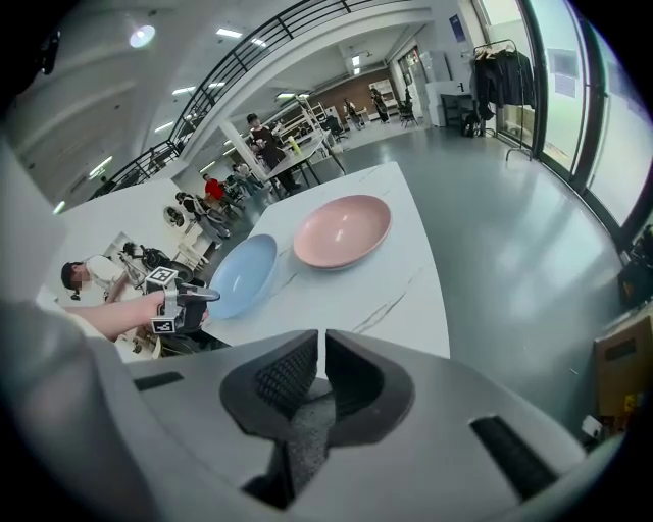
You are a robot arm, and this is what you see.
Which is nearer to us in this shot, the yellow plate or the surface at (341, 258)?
Not visible.

Locate the pink plate and estimate the distance from the camera (metres).
(343, 230), 0.41 meters

